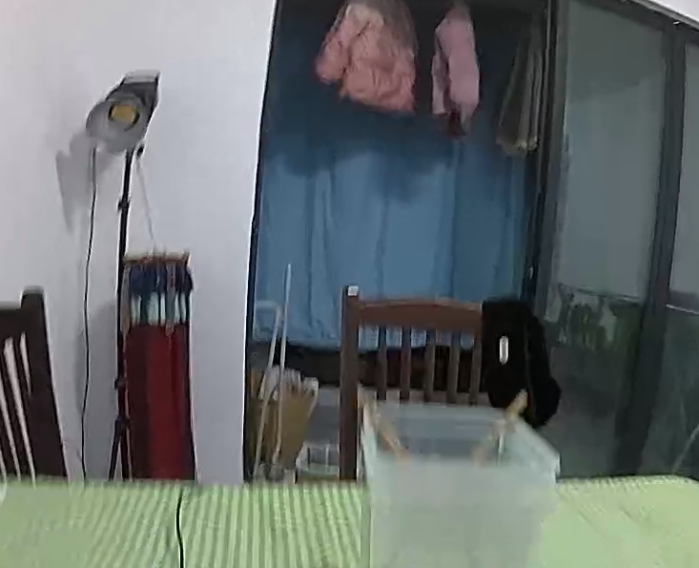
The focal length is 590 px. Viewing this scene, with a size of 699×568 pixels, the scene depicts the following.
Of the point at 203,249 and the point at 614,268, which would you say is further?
the point at 614,268

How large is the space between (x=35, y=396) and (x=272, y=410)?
1.553 m

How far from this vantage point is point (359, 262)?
3353mm

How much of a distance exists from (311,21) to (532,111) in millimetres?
1262

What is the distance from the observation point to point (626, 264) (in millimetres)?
2369

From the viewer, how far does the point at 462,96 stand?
2.572 meters

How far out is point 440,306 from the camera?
4.215 ft

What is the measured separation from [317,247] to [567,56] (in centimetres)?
170.5

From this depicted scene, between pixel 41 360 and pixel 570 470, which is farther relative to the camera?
pixel 570 470

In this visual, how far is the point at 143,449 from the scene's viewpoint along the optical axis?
169.6 cm

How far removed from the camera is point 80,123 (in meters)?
1.703

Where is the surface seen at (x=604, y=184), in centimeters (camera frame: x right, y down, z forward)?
(105.3, -46.9, 231.9)

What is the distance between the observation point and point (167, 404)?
172.1 cm

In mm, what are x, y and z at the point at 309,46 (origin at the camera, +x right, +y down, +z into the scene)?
(-229, -1325, 3051)

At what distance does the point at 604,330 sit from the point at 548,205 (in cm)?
62.4

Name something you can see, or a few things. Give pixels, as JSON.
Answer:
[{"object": "clear plastic container", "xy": [453, 528]}]

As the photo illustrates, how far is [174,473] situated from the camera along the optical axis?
1752 mm

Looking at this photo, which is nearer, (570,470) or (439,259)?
(570,470)
